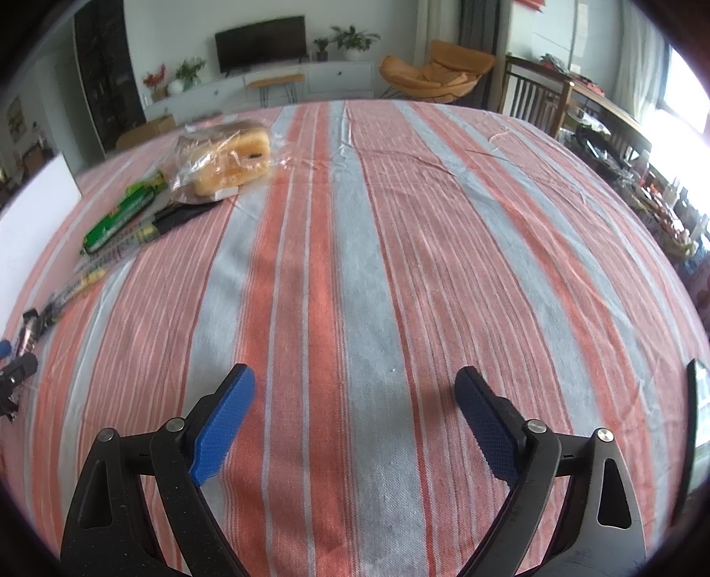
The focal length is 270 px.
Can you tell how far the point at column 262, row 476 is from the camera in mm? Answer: about 98 mm
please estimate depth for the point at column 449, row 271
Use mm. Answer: about 166 mm
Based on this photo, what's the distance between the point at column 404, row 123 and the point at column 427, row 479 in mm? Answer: about 407 mm
